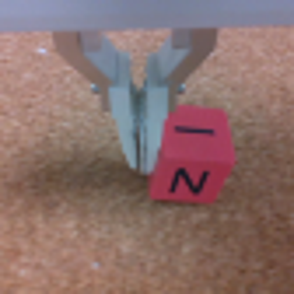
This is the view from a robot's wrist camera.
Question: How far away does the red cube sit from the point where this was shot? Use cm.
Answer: 23 centimetres

